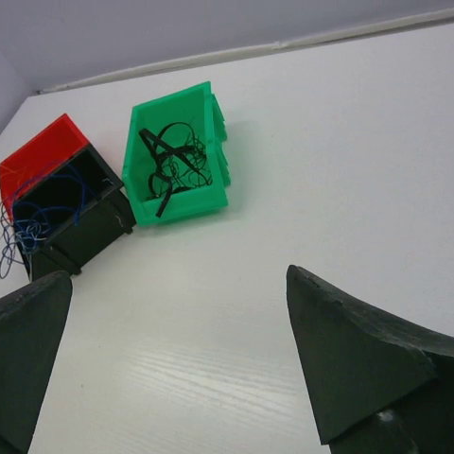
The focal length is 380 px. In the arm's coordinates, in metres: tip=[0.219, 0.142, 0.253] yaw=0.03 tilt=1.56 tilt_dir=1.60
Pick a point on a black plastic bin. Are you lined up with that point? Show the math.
Black plastic bin: pixel (79, 236)
Spot straight below the gripper: (291, 412)
Offset right in the picture ≈ -0.222 m
Offset up in the picture ≈ 0.219 m
Picture right, in the arm's axes = (cos(yaw), sin(yaw)) = (cos(0.03), sin(0.03)) = (1.000, 0.030)
Picture up, in the arm's axes = (-sin(yaw), cos(yaw)) = (-0.030, 1.000)
Move = offset right * picture right + offset up * picture up = -0.222 * (1.000, 0.030) + 0.219 * (-0.030, 1.000) = (-0.229, 0.212) m
New position = tip + move = (0.219, 0.142) + (-0.229, 0.212) = (-0.010, 0.354) m
Distance to move = sqrt((-0.229)^2 + 0.212^2) = 0.312 m
Lined up (within 0.02 m)? 0.312 >= 0.02, so no
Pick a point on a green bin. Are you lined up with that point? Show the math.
Green bin: pixel (193, 111)
Spot straight below the gripper: (291, 412)
Offset right in the picture ≈ -0.057 m
Offset up in the picture ≈ 0.390 m
Picture right, in the arm's axes = (cos(yaw), sin(yaw)) = (cos(0.03), sin(0.03)) = (1.000, 0.030)
Picture up, in the arm's axes = (-sin(yaw), cos(yaw)) = (-0.030, 1.000)
Move = offset right * picture right + offset up * picture up = -0.057 * (1.000, 0.030) + 0.390 * (-0.030, 1.000) = (-0.069, 0.388) m
New position = tip + move = (0.219, 0.142) + (-0.069, 0.388) = (0.150, 0.530) m
Distance to move = sqrt((-0.069)^2 + 0.388^2) = 0.394 m
Lined up (within 0.02 m)? 0.394 >= 0.02, so no
